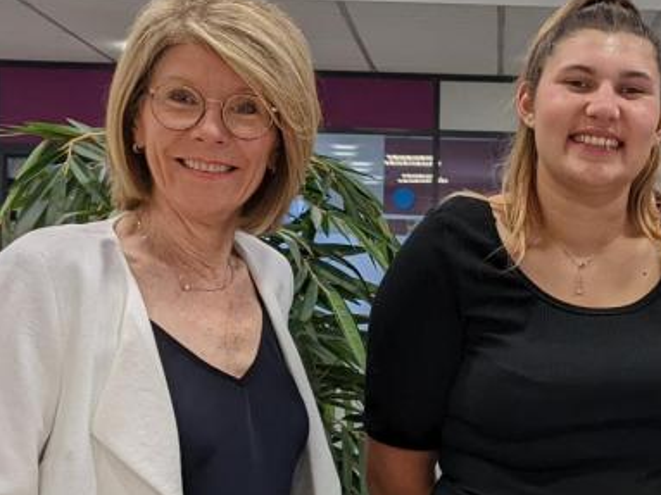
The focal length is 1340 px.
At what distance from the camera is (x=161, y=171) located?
5.90 feet

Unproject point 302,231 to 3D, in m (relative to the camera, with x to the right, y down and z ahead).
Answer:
(-0.07, -0.04, 3.81)

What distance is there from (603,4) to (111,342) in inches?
31.5

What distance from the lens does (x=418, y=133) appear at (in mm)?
7822

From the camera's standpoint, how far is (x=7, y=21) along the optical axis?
21.8 feet

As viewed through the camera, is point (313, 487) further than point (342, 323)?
No

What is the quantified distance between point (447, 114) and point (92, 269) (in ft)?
20.4

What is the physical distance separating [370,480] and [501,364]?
1.18ft

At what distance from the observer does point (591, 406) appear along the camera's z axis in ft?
5.78

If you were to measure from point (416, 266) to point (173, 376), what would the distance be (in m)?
0.40

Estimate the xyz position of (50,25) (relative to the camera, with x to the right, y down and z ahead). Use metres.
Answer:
(-1.28, -1.04, 6.66)

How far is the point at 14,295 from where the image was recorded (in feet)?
5.38

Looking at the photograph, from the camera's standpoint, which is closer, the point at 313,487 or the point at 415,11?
the point at 313,487

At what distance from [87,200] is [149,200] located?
1.87 meters

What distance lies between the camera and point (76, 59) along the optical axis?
7734mm

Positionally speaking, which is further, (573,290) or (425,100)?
(425,100)

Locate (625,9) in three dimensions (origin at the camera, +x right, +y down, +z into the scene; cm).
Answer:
(41, -34, 186)

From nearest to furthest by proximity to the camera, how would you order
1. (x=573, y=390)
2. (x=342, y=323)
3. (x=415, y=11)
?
(x=573, y=390), (x=342, y=323), (x=415, y=11)

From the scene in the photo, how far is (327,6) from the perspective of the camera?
587cm

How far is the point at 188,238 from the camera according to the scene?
1.86 m

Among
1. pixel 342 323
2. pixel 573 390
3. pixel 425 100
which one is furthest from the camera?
pixel 425 100

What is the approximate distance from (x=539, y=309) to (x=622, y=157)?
0.79ft

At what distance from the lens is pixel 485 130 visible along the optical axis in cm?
775
